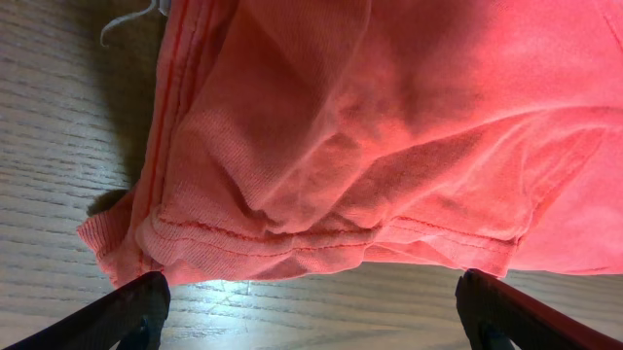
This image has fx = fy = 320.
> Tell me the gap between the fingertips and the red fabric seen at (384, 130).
Around 2.5 inches.
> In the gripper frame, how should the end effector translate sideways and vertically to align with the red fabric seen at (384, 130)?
Right 1.1 inches, up 1.3 inches.
